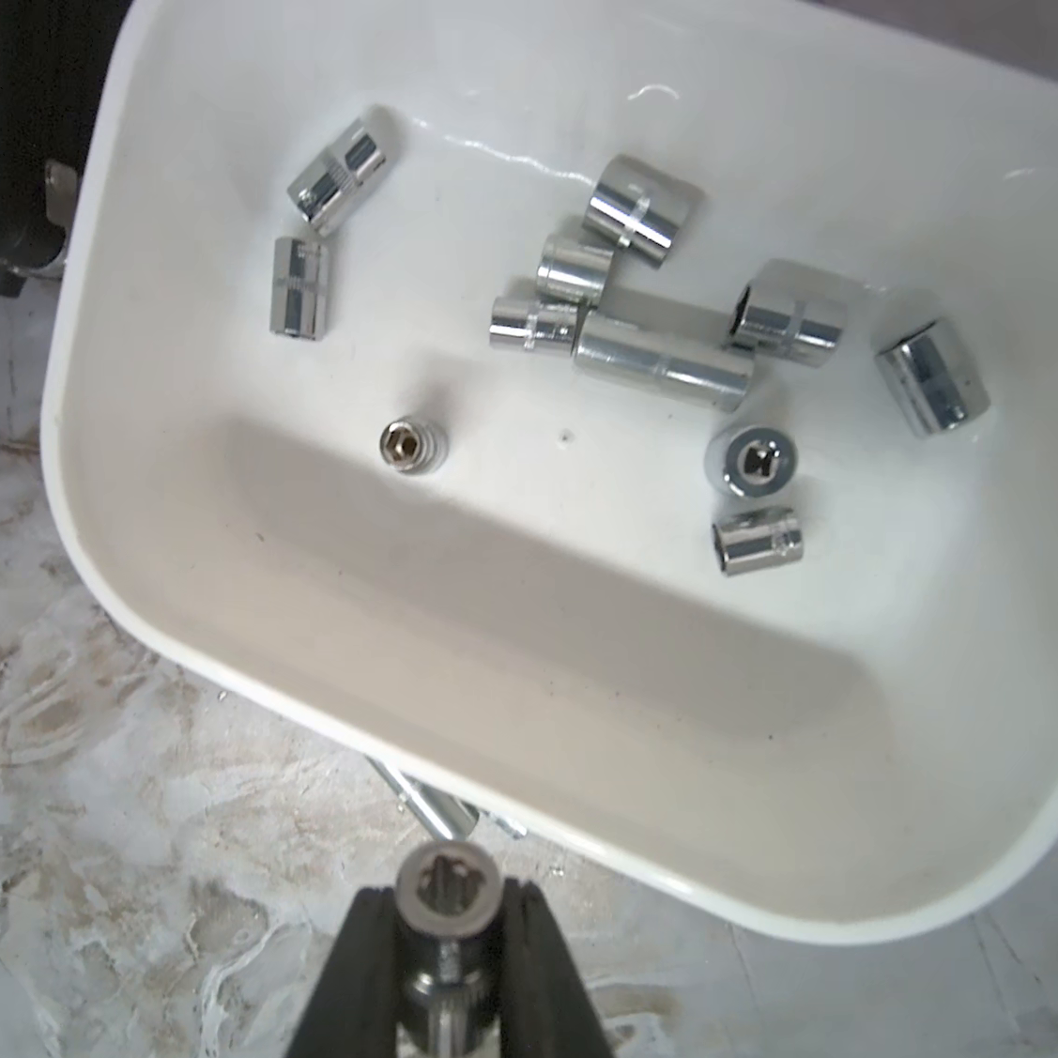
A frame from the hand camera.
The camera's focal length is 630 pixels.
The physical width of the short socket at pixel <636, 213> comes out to 2.6 centimetres.
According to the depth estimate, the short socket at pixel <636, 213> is 17.1 centimetres from the camera.
